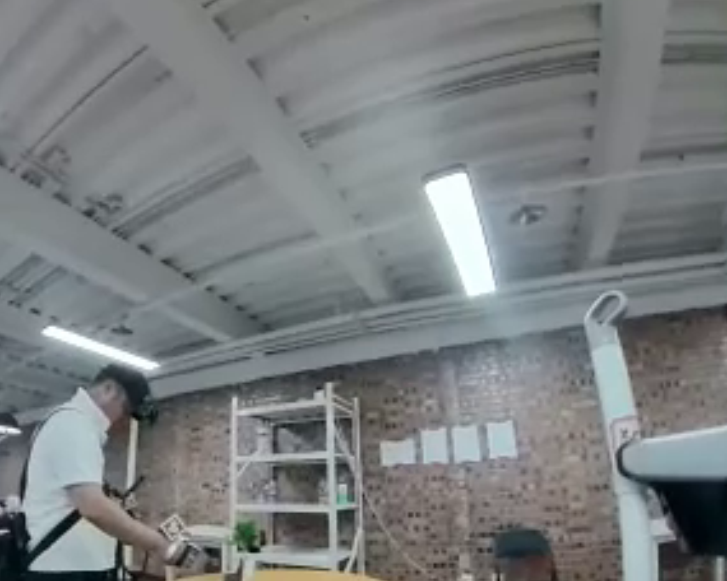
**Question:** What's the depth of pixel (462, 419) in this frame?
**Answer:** 373 cm

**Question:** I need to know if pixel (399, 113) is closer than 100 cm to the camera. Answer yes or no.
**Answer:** No

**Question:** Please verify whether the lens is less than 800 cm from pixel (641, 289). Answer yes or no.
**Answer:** Yes

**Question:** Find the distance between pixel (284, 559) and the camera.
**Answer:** 287 cm

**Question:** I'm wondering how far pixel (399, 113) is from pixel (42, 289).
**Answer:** 395 cm

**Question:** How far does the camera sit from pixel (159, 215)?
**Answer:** 295 cm

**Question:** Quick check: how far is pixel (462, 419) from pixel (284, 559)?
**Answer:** 226 cm

